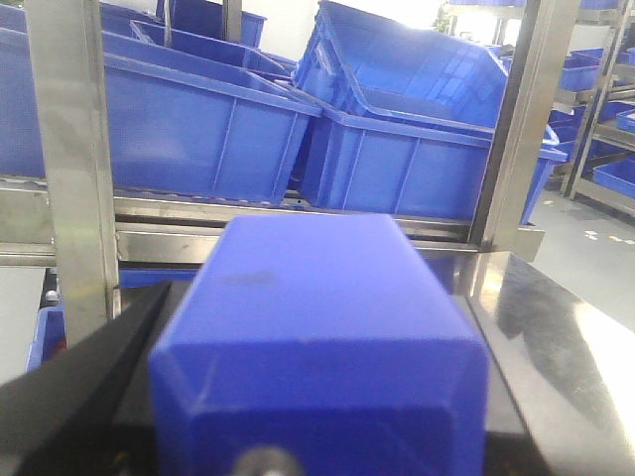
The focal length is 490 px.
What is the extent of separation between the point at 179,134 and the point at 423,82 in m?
0.587

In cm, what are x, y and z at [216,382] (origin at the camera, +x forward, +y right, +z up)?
(6.6, -1.2, -2.2)

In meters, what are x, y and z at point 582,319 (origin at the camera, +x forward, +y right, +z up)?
(0.631, 0.352, -0.132)

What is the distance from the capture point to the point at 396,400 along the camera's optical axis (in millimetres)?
63

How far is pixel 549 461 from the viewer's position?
6.6 centimetres

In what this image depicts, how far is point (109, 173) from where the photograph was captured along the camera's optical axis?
1.726 ft

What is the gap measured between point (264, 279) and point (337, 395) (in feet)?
0.095

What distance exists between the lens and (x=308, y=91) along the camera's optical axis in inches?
33.23

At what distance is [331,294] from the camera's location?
0.082 meters

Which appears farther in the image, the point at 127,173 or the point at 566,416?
the point at 127,173

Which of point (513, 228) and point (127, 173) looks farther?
point (513, 228)

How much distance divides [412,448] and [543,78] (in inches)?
29.47

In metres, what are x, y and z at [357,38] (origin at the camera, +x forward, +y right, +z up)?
(0.941, 0.099, 0.339)

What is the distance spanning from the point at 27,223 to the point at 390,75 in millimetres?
721

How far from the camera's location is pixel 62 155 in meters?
0.504

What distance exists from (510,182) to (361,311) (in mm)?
756

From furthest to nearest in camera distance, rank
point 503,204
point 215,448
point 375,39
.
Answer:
1. point 375,39
2. point 503,204
3. point 215,448

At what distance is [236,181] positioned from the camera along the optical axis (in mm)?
726

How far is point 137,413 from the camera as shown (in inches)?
3.08

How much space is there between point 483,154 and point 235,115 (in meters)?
0.402

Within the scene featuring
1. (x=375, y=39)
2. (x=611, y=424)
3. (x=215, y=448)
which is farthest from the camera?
(x=375, y=39)

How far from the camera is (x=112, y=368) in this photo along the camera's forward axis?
0.078 meters

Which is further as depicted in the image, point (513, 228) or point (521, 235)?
point (521, 235)
